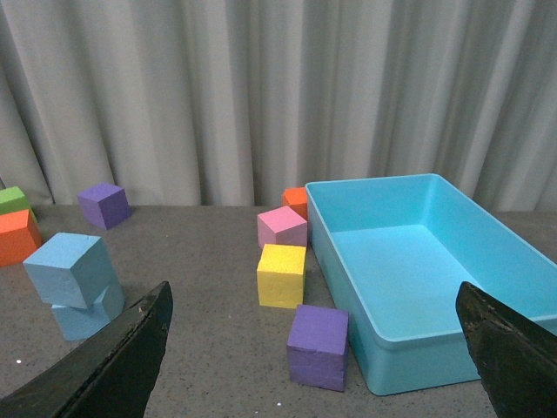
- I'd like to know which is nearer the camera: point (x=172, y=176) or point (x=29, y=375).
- point (x=29, y=375)
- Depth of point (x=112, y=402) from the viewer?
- 7.0 cm
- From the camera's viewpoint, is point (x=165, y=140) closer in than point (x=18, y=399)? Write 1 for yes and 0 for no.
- 0
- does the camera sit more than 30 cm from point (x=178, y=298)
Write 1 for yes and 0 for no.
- 1
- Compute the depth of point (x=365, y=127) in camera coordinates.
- 63.6 cm
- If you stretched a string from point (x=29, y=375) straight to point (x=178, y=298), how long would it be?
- 18.4 cm
